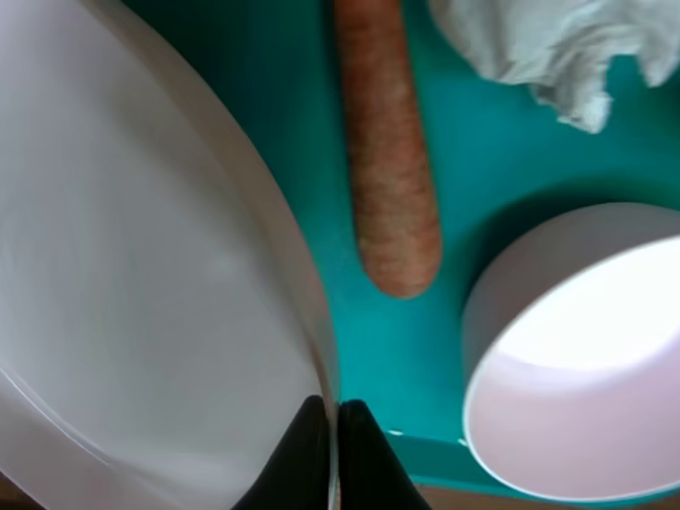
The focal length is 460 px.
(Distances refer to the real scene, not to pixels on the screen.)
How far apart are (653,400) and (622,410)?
0.01 m

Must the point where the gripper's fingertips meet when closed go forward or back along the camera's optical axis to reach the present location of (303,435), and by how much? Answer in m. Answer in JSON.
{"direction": "back", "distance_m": 0.021}

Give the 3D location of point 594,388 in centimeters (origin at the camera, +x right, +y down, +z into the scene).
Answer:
(11.4, 6.0, 20.6)

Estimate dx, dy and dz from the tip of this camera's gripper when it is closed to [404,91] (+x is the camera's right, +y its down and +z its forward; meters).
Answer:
(0.019, -0.079, 0.031)

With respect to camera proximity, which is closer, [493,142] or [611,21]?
[611,21]

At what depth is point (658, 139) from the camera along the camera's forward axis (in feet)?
0.51

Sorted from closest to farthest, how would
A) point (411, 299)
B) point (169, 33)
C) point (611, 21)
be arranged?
point (611, 21)
point (169, 33)
point (411, 299)

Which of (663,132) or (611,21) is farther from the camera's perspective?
(663,132)

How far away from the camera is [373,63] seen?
122 millimetres

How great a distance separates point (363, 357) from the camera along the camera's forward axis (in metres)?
0.20

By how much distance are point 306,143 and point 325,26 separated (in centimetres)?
3.5

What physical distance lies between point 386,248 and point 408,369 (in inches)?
3.17

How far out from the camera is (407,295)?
0.501 ft

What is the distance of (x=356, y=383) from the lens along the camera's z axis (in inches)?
8.09

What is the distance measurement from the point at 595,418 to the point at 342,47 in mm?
185

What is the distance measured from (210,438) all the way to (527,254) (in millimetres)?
121

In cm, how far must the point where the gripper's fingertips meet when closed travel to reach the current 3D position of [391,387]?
11.8

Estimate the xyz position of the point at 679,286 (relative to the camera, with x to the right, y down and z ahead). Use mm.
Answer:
(136, 13, 184)

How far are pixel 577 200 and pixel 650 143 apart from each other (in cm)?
2.9

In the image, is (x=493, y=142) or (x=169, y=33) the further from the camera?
(x=493, y=142)

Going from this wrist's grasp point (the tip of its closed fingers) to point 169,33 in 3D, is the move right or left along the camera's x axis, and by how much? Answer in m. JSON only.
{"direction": "left", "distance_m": 0.048}

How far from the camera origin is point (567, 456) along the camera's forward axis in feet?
0.61

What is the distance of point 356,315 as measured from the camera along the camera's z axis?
0.19m

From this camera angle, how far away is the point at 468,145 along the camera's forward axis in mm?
154

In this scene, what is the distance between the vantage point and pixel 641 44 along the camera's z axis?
0.11 meters

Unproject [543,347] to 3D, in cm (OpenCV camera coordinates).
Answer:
(8.7, 4.0, 19.7)

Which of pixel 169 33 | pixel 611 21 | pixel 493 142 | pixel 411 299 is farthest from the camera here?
pixel 411 299
